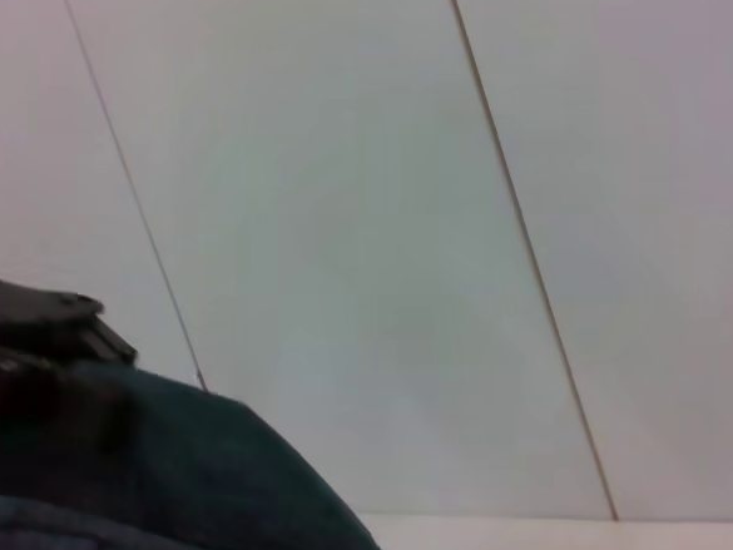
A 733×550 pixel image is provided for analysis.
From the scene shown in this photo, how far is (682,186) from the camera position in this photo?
39.0cm

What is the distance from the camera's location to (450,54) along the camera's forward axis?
43.9 centimetres

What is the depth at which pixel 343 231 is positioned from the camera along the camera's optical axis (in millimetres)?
510

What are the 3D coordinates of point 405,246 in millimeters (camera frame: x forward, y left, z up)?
(489, -25, 19)

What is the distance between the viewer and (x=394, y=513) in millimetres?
562

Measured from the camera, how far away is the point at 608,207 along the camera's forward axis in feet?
1.361

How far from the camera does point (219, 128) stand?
53.6 centimetres

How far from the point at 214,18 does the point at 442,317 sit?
0.824 ft

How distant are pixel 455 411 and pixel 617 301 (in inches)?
5.34

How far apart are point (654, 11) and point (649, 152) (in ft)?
0.225

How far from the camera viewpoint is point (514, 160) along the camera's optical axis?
0.436 metres

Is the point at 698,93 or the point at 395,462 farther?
the point at 395,462

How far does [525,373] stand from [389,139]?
169mm

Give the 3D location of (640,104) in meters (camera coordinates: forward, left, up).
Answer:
(0.392, -0.141, 0.087)

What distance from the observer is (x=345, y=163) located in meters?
0.494

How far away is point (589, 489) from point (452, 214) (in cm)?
18.8

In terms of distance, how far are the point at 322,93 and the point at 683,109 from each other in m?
0.217

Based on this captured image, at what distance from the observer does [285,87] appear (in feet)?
1.640

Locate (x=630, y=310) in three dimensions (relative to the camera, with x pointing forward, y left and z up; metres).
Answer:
(0.423, -0.147, -0.019)

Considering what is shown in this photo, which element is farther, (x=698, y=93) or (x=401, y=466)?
(x=401, y=466)
